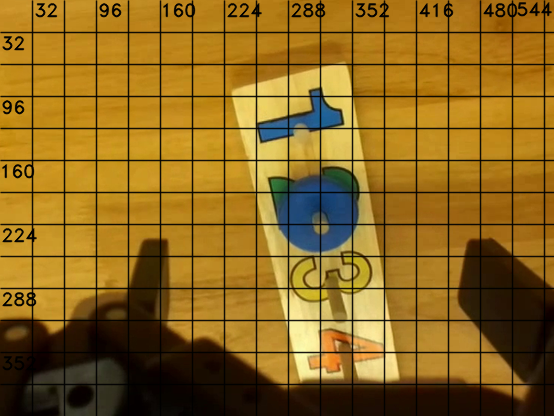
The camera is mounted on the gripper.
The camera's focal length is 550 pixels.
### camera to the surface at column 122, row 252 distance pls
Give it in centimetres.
28.9 cm.

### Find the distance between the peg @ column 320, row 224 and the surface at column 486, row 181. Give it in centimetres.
8.7 cm.

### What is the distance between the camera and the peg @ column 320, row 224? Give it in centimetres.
26.2 cm.

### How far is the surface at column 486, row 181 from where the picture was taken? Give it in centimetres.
28.1 cm.

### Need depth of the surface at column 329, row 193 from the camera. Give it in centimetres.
25.8 cm.

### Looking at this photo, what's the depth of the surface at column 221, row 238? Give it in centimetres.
28.8 cm.

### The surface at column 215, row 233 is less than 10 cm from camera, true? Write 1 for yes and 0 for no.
0

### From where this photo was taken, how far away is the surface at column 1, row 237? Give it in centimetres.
28.3 cm.

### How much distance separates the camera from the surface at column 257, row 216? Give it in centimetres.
28.3 cm.

